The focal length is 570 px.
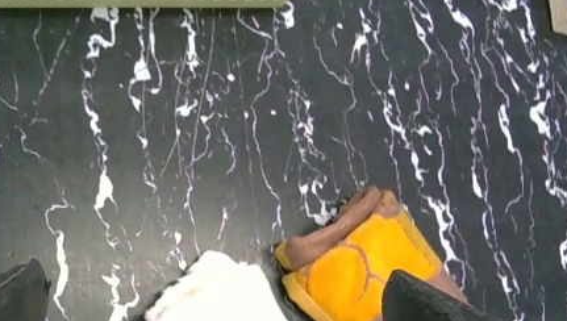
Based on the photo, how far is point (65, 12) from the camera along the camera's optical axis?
461 mm

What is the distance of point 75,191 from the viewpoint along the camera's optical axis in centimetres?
42.2

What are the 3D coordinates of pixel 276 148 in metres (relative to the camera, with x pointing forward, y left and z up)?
(0.509, 0.007, 0.010)

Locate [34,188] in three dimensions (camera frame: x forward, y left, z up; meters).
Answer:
(0.409, 0.187, -0.021)

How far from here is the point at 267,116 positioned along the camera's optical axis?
0.515 meters

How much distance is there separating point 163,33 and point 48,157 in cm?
15.1

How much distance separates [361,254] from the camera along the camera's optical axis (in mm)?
454

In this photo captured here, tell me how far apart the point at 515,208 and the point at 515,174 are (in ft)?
0.123

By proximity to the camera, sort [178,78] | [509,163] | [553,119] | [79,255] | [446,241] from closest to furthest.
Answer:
[79,255] → [178,78] → [446,241] → [509,163] → [553,119]

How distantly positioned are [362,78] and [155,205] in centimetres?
24.7

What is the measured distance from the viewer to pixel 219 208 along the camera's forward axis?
46.9 cm

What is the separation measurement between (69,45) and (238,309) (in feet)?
0.826

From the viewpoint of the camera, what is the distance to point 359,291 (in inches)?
17.74

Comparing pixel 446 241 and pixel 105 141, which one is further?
pixel 446 241

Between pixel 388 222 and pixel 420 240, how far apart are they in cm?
4.0

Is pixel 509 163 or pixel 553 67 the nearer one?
pixel 509 163

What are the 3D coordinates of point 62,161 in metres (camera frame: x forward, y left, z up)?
(0.424, 0.171, 0.000)

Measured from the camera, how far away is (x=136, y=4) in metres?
0.482

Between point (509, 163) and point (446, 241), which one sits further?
point (509, 163)

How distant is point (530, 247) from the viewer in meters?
0.602

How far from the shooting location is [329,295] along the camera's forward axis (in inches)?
17.69

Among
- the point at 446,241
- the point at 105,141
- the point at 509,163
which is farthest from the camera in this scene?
the point at 509,163

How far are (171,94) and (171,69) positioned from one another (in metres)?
0.023
